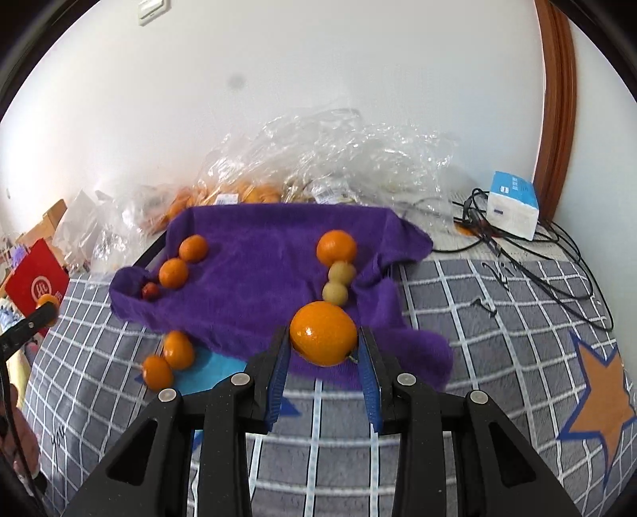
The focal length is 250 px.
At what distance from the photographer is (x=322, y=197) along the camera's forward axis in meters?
0.34

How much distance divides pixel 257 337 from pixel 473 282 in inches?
8.68

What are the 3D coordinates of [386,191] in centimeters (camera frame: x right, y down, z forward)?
(9.8, -12.3, 35.7)

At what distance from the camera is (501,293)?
0.713ft

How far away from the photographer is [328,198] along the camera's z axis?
1.102 ft

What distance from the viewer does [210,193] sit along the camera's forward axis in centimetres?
39.6

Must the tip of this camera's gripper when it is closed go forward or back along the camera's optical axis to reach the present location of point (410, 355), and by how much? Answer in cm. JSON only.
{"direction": "forward", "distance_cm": 2.7}

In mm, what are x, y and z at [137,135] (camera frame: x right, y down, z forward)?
(-444, -325, 393)

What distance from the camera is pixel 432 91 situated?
12.30 inches

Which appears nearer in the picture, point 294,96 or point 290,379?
point 290,379

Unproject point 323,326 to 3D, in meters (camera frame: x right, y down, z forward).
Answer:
(0.000, 0.025, 0.108)

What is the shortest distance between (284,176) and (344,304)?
269 mm

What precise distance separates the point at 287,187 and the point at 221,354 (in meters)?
0.28

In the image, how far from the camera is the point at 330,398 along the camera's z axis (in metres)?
0.17

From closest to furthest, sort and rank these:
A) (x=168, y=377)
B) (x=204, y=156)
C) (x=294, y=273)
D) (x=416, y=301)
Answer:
(x=168, y=377) → (x=416, y=301) → (x=294, y=273) → (x=204, y=156)

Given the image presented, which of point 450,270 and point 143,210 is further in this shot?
point 143,210

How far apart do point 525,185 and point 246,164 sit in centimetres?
49.8

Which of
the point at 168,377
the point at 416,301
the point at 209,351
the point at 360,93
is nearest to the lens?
the point at 168,377

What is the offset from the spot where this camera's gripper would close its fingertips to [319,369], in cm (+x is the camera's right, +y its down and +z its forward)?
(-0.4, 3.7, 4.3)

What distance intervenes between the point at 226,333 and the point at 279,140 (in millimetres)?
335

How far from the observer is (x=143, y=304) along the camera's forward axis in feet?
0.68

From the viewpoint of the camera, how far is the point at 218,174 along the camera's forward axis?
1.287 ft

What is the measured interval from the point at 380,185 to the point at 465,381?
11.81 inches

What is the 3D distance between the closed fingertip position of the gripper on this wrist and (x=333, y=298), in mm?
90

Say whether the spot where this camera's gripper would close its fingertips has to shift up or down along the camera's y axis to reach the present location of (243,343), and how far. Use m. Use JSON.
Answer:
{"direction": "down", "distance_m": 0.021}

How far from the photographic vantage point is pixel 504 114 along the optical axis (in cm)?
30.1
